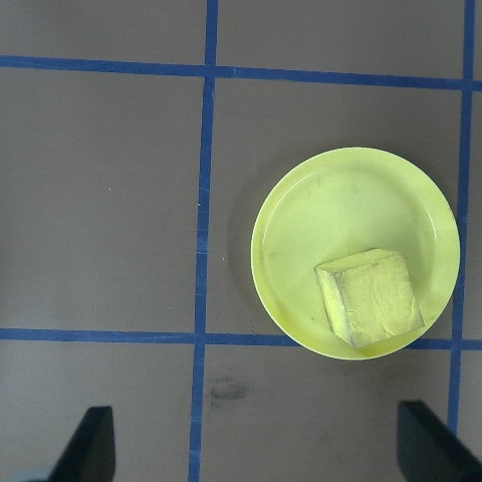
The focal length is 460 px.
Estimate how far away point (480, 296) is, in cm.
42.8
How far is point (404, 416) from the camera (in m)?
0.139
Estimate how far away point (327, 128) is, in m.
0.416
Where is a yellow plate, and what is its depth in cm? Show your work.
Location: (351, 200)
Edges: (355, 148), (355, 358)
Size in the image = 358 - 148 = 210 px
Actual size ≈ 18.4 cm
Distance from the camera = focal length · actual size / size in the image = 460 · 18.4 / 210 = 40.3 cm
